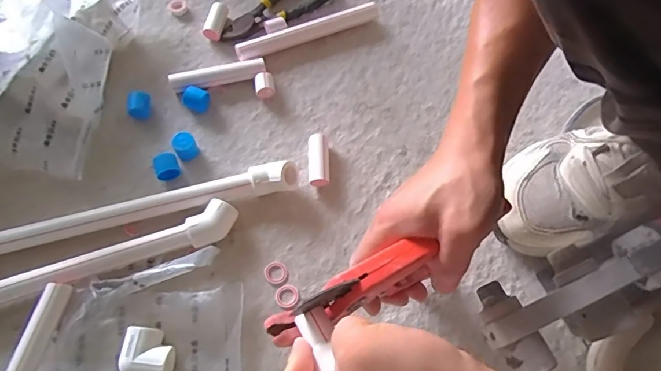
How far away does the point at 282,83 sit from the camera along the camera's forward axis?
52.7 centimetres

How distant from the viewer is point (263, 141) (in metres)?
0.50

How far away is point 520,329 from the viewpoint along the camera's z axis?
0.34 metres

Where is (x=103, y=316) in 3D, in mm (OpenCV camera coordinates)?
(-195, 113, 400)

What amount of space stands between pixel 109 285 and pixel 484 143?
1.081ft

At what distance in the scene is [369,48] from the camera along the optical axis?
563 mm

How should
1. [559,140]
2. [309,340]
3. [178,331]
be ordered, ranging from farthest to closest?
1. [559,140]
2. [178,331]
3. [309,340]

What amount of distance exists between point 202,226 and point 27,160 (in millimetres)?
190

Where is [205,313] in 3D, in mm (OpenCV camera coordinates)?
(-111, 114, 413)

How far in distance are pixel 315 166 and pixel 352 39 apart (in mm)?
194

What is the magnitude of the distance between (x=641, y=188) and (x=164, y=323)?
43.7cm

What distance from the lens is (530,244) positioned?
0.43 metres

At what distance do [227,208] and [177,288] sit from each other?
8.4 cm

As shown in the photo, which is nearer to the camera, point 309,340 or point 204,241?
point 309,340

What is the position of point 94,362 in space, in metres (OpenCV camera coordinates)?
(-0.199, 0.150, 0.392)

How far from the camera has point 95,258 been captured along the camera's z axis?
408mm

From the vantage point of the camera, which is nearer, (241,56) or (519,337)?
(519,337)

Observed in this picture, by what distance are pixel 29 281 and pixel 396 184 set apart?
1.139 ft

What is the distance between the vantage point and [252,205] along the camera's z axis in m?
0.46

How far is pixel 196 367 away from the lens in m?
0.40

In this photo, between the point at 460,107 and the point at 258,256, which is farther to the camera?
the point at 258,256

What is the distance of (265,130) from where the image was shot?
50.1cm

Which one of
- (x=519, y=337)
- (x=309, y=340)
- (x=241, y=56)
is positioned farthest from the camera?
(x=241, y=56)
